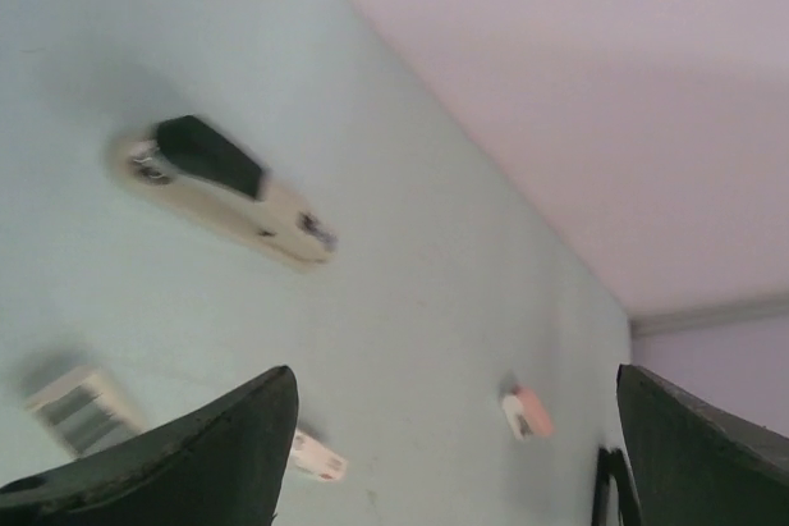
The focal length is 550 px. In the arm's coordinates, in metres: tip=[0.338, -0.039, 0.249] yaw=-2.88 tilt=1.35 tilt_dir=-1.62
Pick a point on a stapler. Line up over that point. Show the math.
Stapler: pixel (178, 163)
Spot straight below the gripper: (93, 428)
Offset right in the picture ≈ 0.003 m
Offset up in the picture ≈ 0.146 m
Picture right, in the arm's axes = (cos(yaw), sin(yaw)) = (cos(-2.88), sin(-2.88)) = (-0.966, -0.259)
Picture up, in the arm's axes = (-sin(yaw), cos(yaw)) = (0.259, -0.966)
Move = offset right × picture right + offset up × picture up = 0.003 × (-0.966, -0.259) + 0.146 × (0.259, -0.966) = (0.035, -0.142) m
Goal = tip + move = (0.338, -0.039) + (0.035, -0.142) = (0.373, -0.181) m
Distance to move = √(0.035² + (-0.142)²) = 0.146 m
Lined up before moving (within 0.02 m)? 0.146 ≥ 0.02, so no
